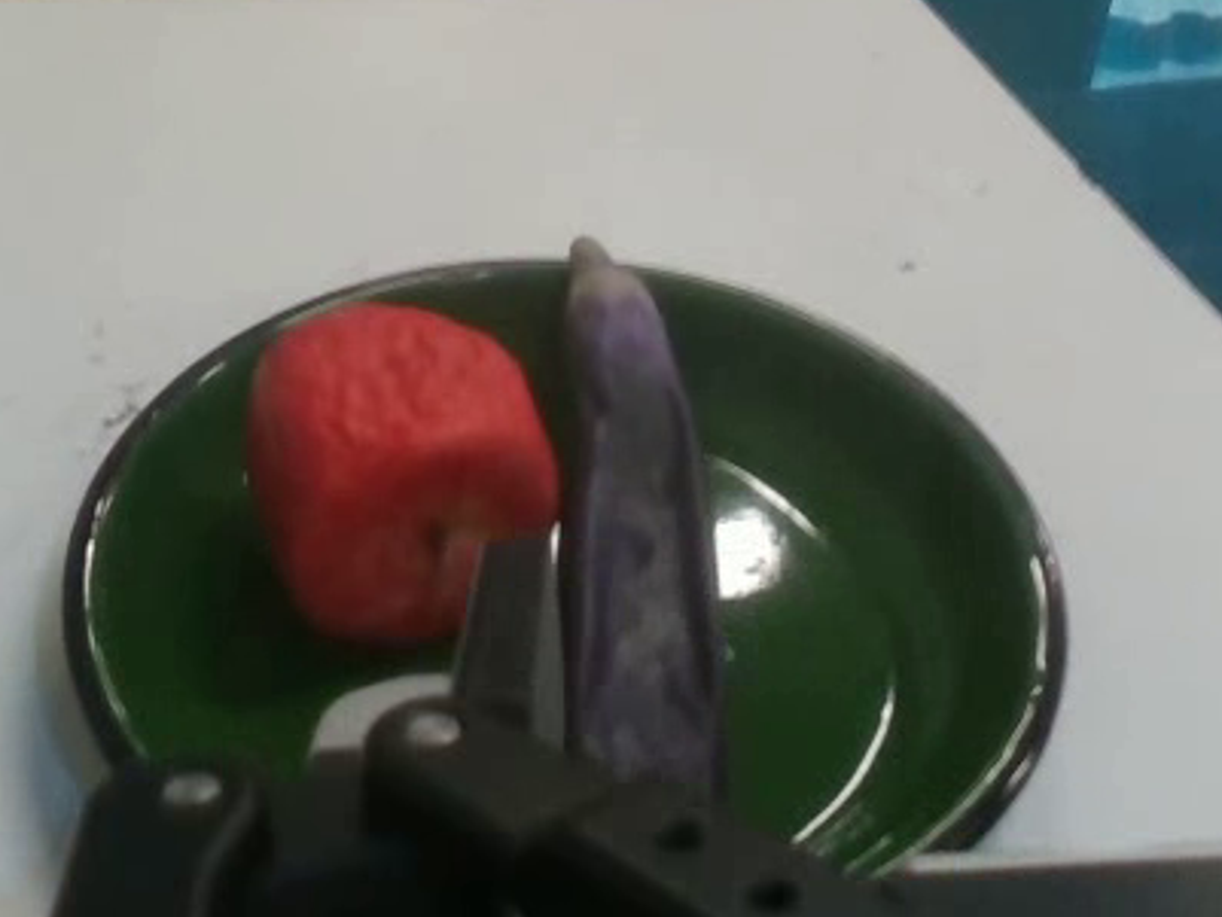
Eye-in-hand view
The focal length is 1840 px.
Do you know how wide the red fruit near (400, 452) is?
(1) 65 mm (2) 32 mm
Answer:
(1) 65 mm
